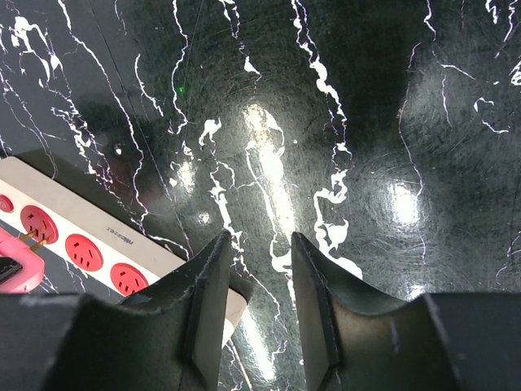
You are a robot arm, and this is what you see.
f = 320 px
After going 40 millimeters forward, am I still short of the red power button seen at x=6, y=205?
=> yes
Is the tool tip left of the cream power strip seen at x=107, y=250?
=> no
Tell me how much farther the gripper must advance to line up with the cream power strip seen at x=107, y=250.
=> 5.0 centimeters
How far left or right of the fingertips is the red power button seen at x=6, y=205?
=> left 21.3 centimeters
